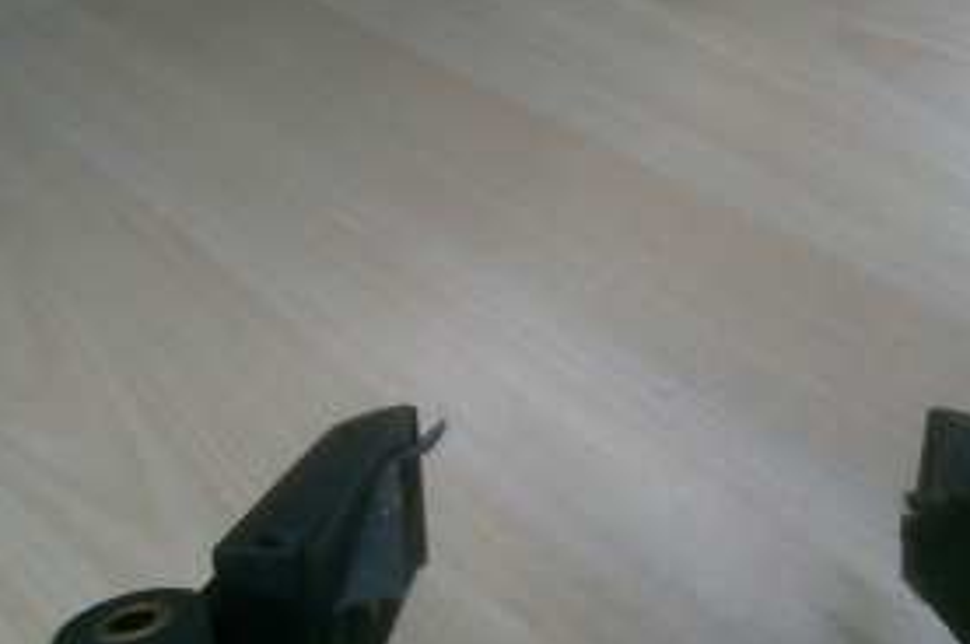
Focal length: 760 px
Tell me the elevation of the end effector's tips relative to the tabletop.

0.028 m

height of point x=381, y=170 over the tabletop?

0.000 m

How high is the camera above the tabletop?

0.129 m

